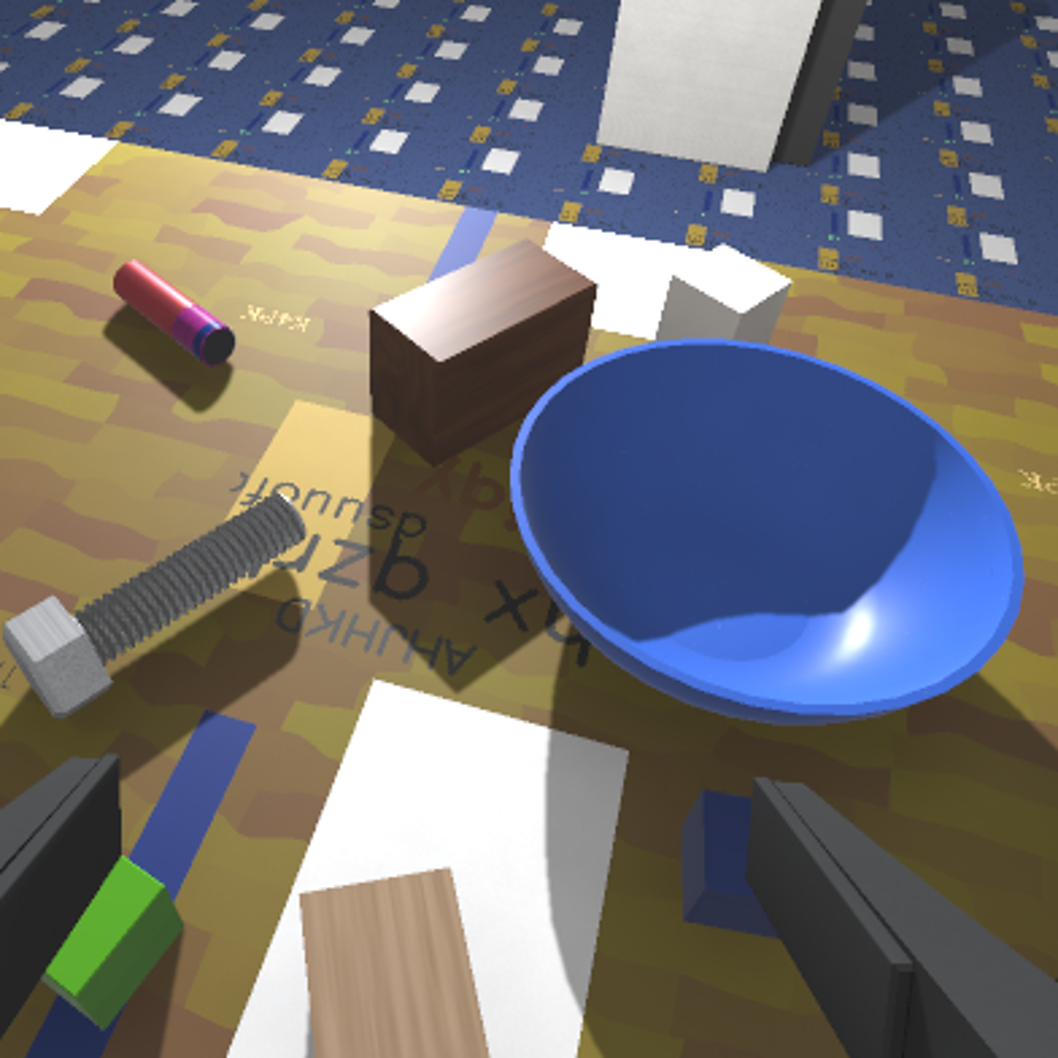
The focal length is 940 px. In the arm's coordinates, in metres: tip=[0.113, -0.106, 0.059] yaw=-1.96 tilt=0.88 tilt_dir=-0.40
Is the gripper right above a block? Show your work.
Block: at (392, 1008)
Spot straight below the gripper: (418, 985)
Gap right in the image ≈ -0.005 m
Gap up in the image ≈ -0.004 m
Image right, in the arm's axes = (cos(yaw), sin(yaw)) = (cos(-1.96), sin(-1.96)) = (-0.379, -0.925)
Image up, in the arm's axes = (-sin(yaw), cos(yaw)) = (0.925, -0.379)
Move = gap right × image right + gap up × image up = -0.005 × (-0.379, -0.925) + (-0.004) × (0.925, -0.379) = (-0.002, 0.006) m
New position = tip + move = (0.113, -0.106) + (-0.002, 0.006) = (0.111, -0.100) m
Length of the move = √((-0.002)² + 0.006²) = 0.006 m
Lined up (within 0.02 m)? 0.006 < 0.02, so yes
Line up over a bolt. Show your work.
Bolt: at (144, 605)
Spot straight below the gripper: (418, 985)
Gap right in the image ≈ -0.087 m
Gap up in the image ≈ 0.110 m
Image right, in the arm's axes = (cos(yaw), sin(yaw)) = (cos(-1.96), sin(-1.96)) = (-0.379, -0.925)
Image up, in the arm's axes = (-sin(yaw), cos(yaw)) = (0.925, -0.379)
Move = gap right × image right + gap up × image up = -0.087 × (-0.379, -0.925) + 0.110 × (0.925, -0.379) = (0.135, 0.039) m
New position = tip + move = (0.113, -0.106) + (0.135, 0.039) = (0.248, -0.067) m
Length of the move = √(0.135² + 0.039²) = 0.141 m
Lined up before the move (within 0.02 m)? 0.141 ≥ 0.02, so no
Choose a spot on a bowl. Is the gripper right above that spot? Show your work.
Bowl: at (765, 533)
Spot straight below the gripper: (418, 985)
Gap right in the image ≈ 0.119 m
Gap up in the image ≈ 0.168 m
Image right, in the arm's axes = (cos(yaw), sin(yaw)) = (cos(-1.96), sin(-1.96)) = (-0.379, -0.925)
Image up, in the arm's axes = (-sin(yaw), cos(yaw)) = (0.925, -0.379)
Move = gap right × image right + gap up × image up = 0.119 × (-0.379, -0.925) + 0.168 × (0.925, -0.379) = (0.110, -0.174) m
New position = tip + move = (0.113, -0.106) + (0.110, -0.174) = (0.223, -0.280) m
Length of the move = √(0.110² + (-0.174)²) = 0.206 m
Lined up (within 0.02 m)? 0.206 ≥ 0.02, so no
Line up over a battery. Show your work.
Battery: at (174, 314)
Spot straight below the gripper: (418, 985)
Gap right in the image ≈ -0.112 m
Gap up in the image ≈ 0.262 m
Image right, in the arm's axes = (cos(yaw), sin(yaw)) = (cos(-1.96), sin(-1.96)) = (-0.379, -0.925)
Image up, in the arm's axes = (-sin(yaw), cos(yaw)) = (0.925, -0.379)
Move = gap right × image right + gap up × image up = -0.112 × (-0.379, -0.925) + 0.262 × (0.925, -0.379) = (0.285, 0.004) m
New position = tip + move = (0.113, -0.106) + (0.285, 0.004) = (0.398, -0.102) m
Length of the move = √(0.285² + 0.004²) = 0.285 m
Lined up before the move (within 0.02 m)? 0.285 ≥ 0.02, so no
